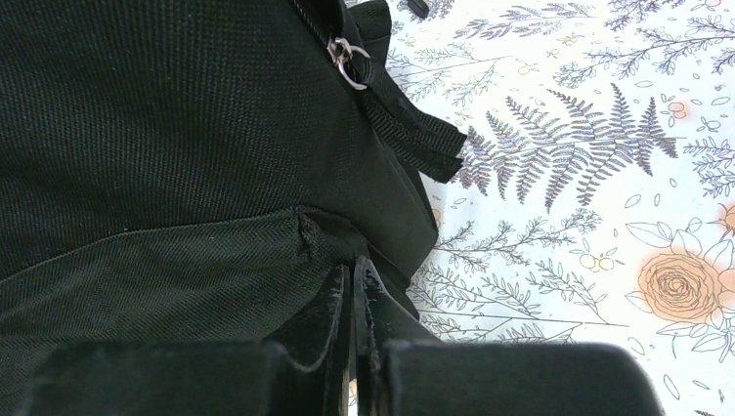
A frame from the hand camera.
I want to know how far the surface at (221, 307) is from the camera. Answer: Somewhere near 15.4 centimeters.
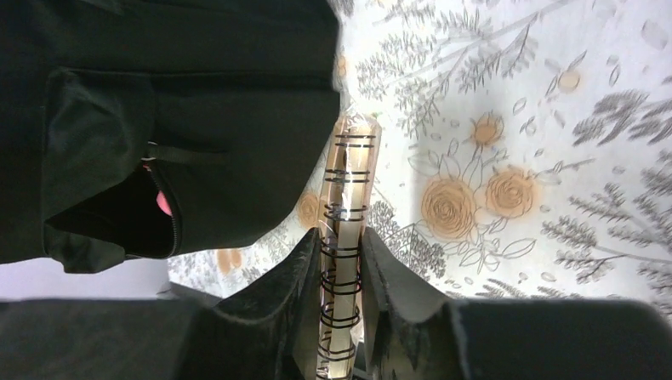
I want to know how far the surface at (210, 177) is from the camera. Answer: Somewhere near 24.7 centimeters.
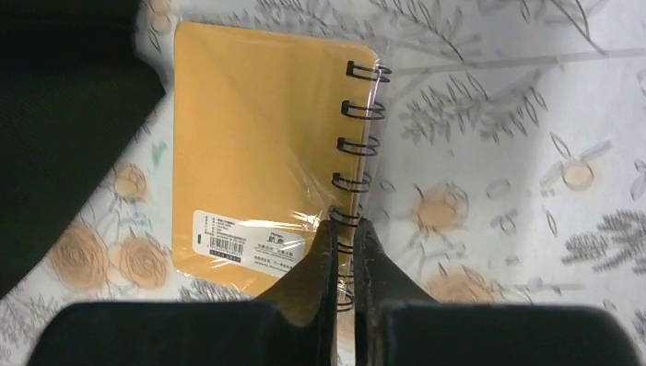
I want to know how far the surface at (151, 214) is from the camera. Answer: Somewhere near 19.0 centimeters.
